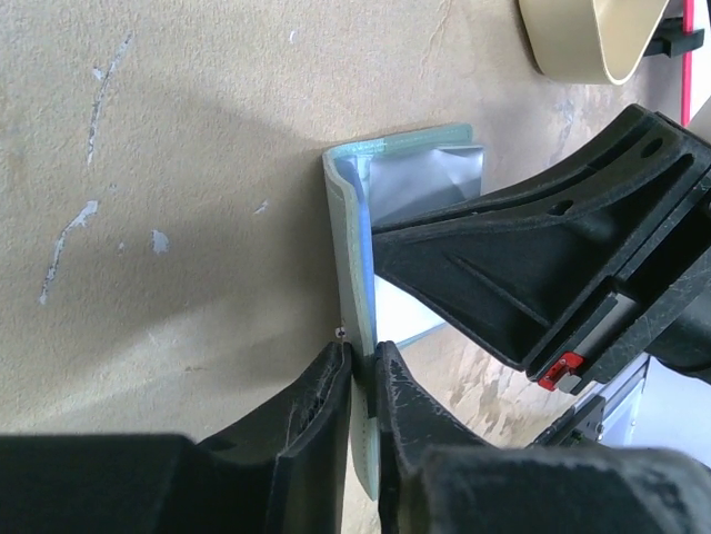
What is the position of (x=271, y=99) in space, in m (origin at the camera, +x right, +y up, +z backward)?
(-0.028, 0.056, -0.164)

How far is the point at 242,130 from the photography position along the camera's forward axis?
160mm

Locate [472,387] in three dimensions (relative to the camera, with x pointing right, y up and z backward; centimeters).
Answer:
(7.9, -8.1, -31.4)

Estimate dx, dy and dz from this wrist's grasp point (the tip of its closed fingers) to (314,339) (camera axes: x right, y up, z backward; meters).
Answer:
(-0.019, -0.004, -0.056)

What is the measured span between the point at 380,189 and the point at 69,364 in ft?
0.423

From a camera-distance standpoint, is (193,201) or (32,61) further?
(193,201)

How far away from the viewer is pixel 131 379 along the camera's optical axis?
153mm

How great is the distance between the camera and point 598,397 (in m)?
0.520

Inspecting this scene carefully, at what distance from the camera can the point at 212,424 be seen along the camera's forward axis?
0.585 feet

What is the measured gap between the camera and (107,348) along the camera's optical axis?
146 mm

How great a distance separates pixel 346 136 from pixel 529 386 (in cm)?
28.5

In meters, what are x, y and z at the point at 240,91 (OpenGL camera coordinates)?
(-0.036, 0.056, -0.156)

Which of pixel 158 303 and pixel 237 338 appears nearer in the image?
pixel 158 303

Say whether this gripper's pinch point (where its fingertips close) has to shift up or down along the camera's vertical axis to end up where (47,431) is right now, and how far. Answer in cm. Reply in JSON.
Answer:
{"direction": "down", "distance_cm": 2.0}

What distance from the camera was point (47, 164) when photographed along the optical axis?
125 millimetres

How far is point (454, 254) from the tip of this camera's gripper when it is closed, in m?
0.057

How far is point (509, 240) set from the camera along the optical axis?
0.172 metres

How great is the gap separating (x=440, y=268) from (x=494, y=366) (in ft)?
0.568

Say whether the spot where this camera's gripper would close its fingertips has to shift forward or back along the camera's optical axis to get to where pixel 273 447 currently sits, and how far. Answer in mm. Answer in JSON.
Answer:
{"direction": "back", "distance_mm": 78}

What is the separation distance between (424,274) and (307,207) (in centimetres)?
5.2

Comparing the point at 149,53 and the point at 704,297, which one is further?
the point at 704,297

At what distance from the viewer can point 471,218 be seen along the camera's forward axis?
0.577 feet

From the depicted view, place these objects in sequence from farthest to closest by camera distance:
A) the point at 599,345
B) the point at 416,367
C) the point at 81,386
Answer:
the point at 416,367 > the point at 599,345 > the point at 81,386

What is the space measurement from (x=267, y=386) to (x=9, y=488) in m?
0.164

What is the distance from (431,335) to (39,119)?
201mm

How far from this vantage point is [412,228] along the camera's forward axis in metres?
0.183

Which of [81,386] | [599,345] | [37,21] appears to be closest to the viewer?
[37,21]
